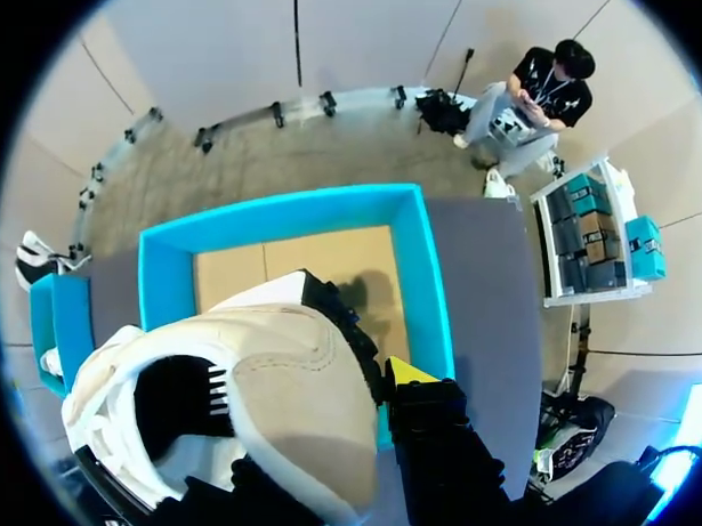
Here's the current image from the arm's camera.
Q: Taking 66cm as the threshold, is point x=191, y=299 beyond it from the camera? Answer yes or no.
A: no
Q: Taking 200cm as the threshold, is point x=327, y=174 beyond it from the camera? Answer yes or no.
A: no
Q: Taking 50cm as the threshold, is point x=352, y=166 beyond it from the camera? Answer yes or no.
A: yes
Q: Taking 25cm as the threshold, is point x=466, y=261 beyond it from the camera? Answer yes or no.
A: yes
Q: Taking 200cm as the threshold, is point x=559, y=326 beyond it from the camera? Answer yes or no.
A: no
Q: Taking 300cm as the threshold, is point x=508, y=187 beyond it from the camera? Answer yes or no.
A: no
